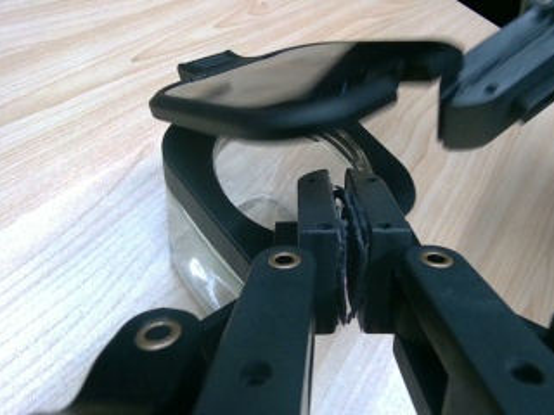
Input: need distance the surface at (513, 217) to the surface at (260, 308)
[1] 51.8 centimetres
[2] 25.7 centimetres
[3] 18.1 centimetres
[4] 36.5 centimetres
Output: 2
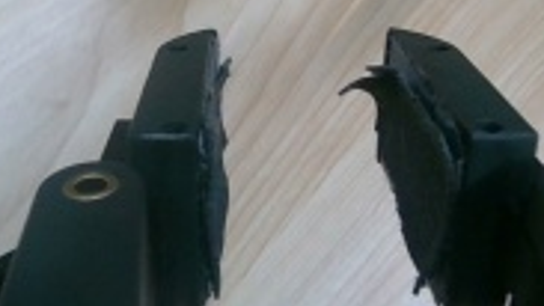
Input: need distance the surface at (167, 75) to the surface at (453, 135)
[1] 2.5 centimetres
[2] 4.1 centimetres
Output: 2
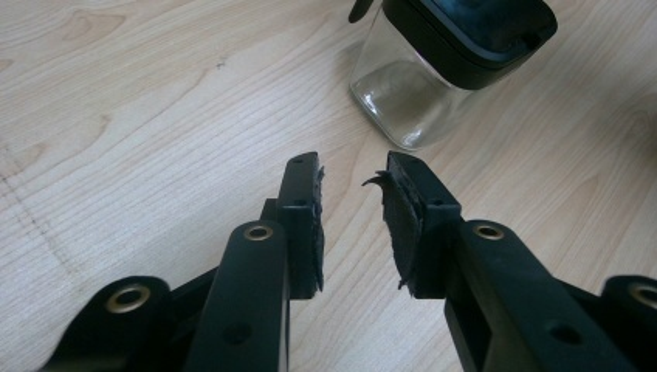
Input: need distance the surface at (406, 349) to the surface at (567, 309)
[1] 13.9 centimetres
[2] 54.5 centimetres
[3] 27.5 centimetres
Output: 1
